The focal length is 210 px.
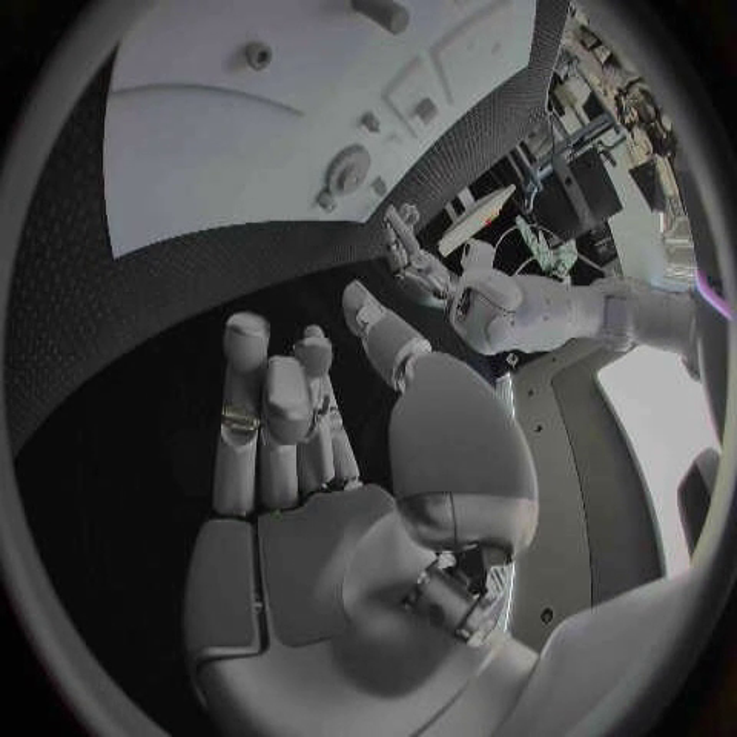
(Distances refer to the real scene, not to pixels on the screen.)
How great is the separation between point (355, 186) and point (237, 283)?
0.20 meters

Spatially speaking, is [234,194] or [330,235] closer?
[234,194]

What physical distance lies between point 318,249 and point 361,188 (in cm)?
12.8

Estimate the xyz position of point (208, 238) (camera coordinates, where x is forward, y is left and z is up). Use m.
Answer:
(0.158, 0.156, 0.104)

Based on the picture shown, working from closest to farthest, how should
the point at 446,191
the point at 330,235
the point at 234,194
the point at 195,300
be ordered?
the point at 234,194 → the point at 195,300 → the point at 330,235 → the point at 446,191

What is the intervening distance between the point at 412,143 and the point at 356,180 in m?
0.11

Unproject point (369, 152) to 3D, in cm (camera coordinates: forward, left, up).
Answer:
(20.6, -0.8, 21.6)

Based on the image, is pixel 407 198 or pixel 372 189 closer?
pixel 372 189

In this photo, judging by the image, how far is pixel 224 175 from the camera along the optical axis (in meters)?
0.12

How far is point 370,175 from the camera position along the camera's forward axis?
251 mm

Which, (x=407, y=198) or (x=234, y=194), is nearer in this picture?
(x=234, y=194)

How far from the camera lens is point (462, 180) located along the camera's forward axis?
471 mm

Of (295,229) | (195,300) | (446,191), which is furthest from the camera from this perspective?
(446,191)

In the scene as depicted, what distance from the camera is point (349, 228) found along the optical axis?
36.5 centimetres

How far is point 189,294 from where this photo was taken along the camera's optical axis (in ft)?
0.63

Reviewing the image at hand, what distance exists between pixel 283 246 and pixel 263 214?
8.5cm

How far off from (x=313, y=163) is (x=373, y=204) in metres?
0.19

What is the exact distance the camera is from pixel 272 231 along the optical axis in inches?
8.94

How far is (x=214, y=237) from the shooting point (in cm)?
16.3

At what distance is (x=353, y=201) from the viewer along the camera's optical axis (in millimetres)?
289

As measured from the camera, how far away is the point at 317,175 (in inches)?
7.57

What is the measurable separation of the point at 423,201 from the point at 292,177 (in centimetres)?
42.4

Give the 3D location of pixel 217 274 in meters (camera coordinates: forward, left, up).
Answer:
(0.210, 0.181, 0.093)
